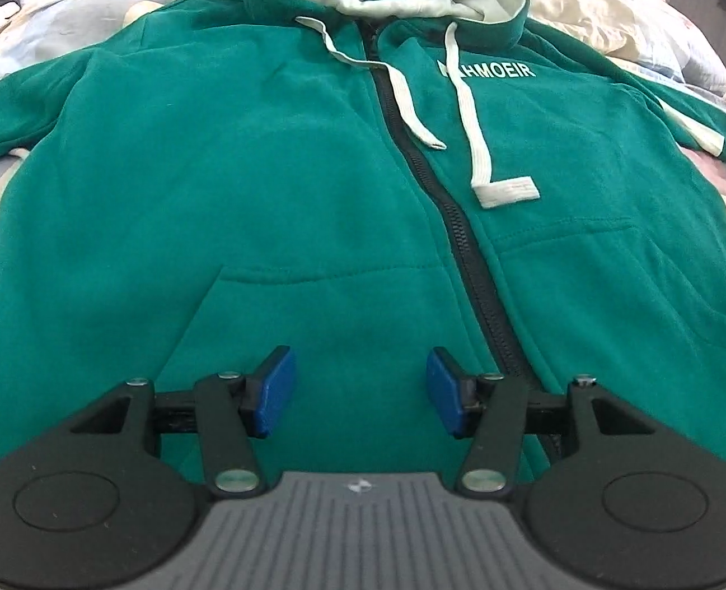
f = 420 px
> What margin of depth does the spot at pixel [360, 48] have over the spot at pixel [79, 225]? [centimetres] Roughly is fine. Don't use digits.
twenty centimetres
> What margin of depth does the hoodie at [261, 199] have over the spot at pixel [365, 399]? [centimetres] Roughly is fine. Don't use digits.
five centimetres
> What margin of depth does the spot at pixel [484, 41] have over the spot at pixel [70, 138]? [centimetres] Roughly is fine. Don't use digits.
twenty centimetres
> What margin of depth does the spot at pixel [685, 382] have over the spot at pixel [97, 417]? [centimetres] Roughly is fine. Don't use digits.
nine centimetres
